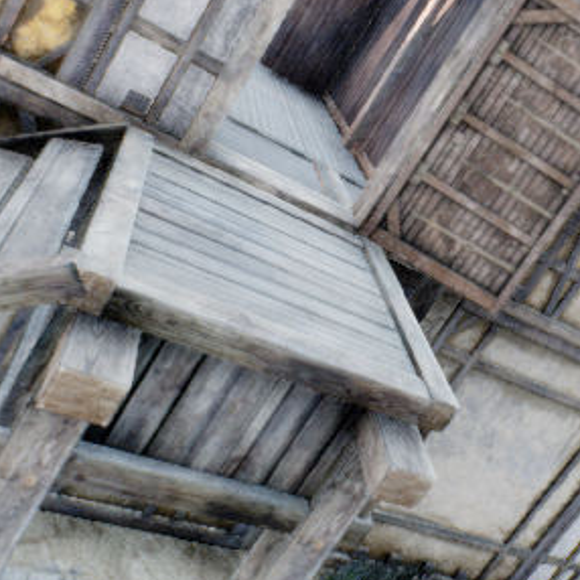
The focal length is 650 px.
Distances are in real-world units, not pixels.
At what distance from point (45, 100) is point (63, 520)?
328 centimetres

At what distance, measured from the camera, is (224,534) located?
6.09 meters

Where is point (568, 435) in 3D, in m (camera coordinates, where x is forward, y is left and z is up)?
(6.21, -2.72, -1.41)

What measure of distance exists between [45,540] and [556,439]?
4.35 metres

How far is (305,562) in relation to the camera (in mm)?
3596

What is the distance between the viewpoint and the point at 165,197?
359 centimetres

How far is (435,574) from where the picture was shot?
22.7ft

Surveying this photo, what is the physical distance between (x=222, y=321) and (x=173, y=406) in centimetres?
50

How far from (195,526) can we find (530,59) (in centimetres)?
462

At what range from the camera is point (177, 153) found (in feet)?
13.7

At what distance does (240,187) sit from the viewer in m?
4.25

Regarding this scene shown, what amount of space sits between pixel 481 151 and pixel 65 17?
2.72 meters

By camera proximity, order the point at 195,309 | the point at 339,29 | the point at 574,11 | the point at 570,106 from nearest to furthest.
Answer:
the point at 195,309, the point at 574,11, the point at 570,106, the point at 339,29

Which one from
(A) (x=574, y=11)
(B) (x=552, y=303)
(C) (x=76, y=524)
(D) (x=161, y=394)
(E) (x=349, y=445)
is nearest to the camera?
(D) (x=161, y=394)

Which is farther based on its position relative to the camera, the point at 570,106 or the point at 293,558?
the point at 570,106

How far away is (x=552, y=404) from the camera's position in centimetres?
597

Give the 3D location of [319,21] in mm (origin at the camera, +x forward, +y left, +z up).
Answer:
(8932, -415, 3855)

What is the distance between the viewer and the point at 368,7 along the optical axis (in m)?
8.87

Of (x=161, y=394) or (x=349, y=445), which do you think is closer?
(x=161, y=394)

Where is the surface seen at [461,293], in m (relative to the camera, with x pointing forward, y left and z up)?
(4.76, -1.29, -0.02)

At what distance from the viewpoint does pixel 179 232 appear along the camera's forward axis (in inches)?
132

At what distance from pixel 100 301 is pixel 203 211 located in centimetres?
112

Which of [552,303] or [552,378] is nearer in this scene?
[552,303]
